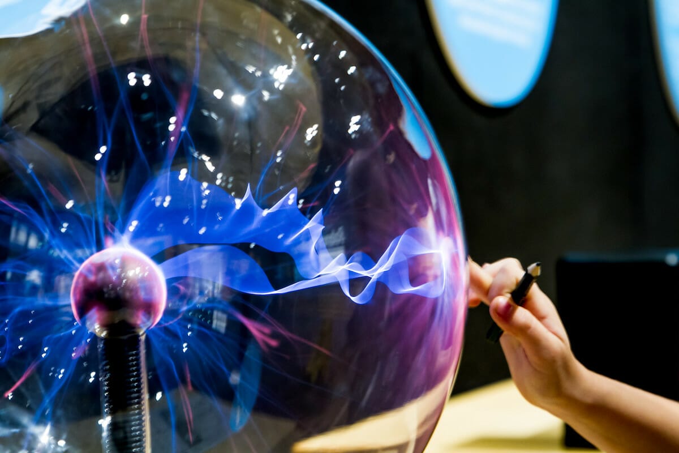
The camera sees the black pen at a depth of 36.6 inches.
